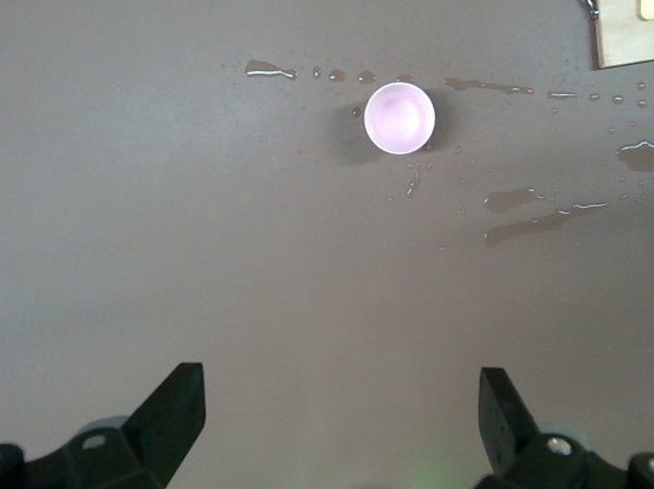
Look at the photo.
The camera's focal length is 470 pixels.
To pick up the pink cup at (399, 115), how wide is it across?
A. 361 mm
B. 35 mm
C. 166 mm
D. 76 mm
D
